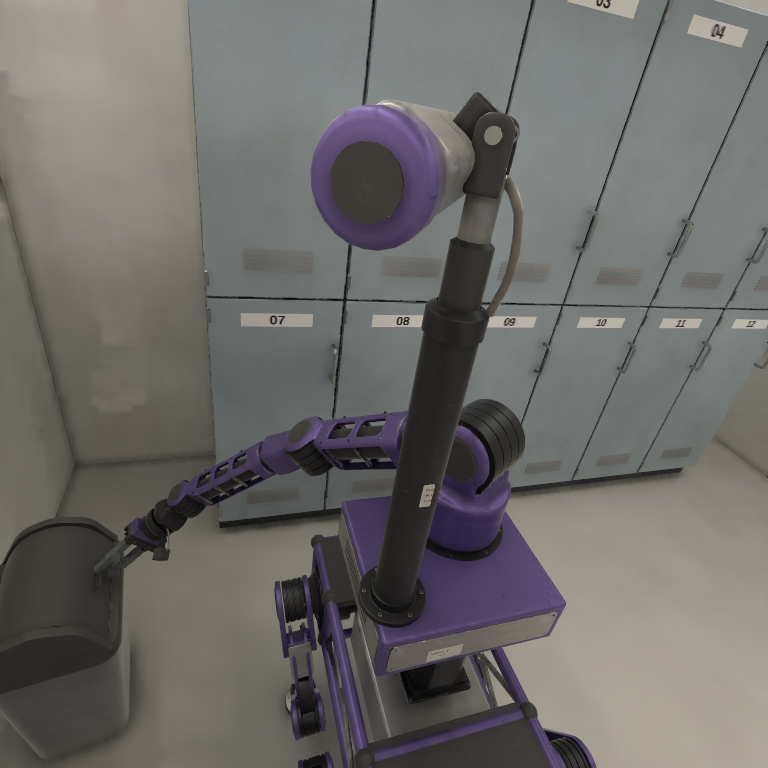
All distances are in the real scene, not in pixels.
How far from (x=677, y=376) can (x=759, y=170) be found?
2.605 feet

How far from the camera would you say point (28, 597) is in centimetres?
94.6

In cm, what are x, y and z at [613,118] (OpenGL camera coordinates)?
(63.7, 73.6, -130.5)

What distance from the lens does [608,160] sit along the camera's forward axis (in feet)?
4.483

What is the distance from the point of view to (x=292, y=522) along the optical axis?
1824 mm

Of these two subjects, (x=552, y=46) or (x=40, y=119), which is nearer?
(x=552, y=46)

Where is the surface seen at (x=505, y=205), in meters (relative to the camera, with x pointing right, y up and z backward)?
(0.349, 0.512, -1.349)

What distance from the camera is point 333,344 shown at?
142.1 cm

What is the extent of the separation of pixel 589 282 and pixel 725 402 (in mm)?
1140

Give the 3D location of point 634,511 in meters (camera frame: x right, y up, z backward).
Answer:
(1.145, -0.583, -2.149)

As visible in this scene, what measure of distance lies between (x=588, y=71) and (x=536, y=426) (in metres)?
1.186

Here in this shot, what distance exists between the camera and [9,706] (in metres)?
0.949

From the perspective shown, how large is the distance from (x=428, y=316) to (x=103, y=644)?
1005 mm

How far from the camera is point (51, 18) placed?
1229 millimetres

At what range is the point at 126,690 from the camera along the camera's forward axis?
3.851 feet

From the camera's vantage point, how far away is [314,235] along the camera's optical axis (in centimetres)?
124.1

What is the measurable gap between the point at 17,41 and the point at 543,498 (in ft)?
7.822

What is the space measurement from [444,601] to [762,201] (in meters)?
1.808

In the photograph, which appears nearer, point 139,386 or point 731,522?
point 139,386

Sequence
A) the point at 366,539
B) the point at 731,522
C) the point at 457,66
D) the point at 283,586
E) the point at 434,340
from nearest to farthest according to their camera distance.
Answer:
the point at 434,340
the point at 366,539
the point at 283,586
the point at 457,66
the point at 731,522

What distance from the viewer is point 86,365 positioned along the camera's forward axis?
1726mm

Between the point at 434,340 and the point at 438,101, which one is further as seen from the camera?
the point at 438,101

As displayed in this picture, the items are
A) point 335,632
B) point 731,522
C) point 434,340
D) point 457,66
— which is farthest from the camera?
point 731,522
